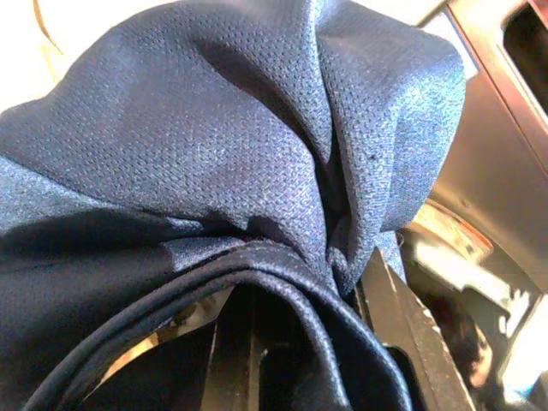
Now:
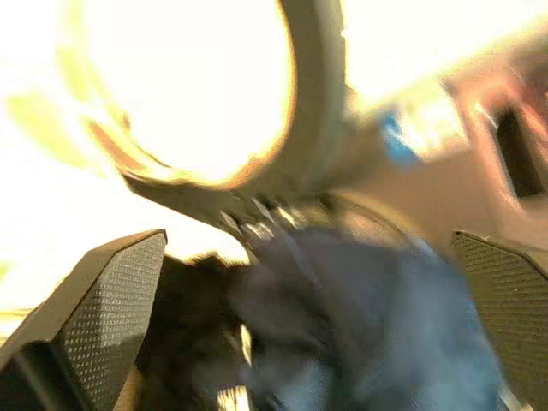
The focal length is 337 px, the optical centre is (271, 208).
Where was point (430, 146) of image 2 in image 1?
hidden
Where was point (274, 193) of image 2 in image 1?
hidden
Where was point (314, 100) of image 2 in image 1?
hidden
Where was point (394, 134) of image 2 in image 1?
hidden
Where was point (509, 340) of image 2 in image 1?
on the gripper
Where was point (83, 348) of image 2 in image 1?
on the gripper
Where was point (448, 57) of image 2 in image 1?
out of view
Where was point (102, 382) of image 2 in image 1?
on the gripper
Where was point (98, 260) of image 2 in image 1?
on the gripper
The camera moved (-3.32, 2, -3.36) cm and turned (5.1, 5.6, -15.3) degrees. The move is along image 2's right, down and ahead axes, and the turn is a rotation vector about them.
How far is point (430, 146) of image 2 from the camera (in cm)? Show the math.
Same point in image 1: hidden, so can't triangulate
Depth: about 31.9 cm
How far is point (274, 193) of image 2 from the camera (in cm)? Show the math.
Same point in image 1: hidden, so can't triangulate
Depth: about 38.8 cm
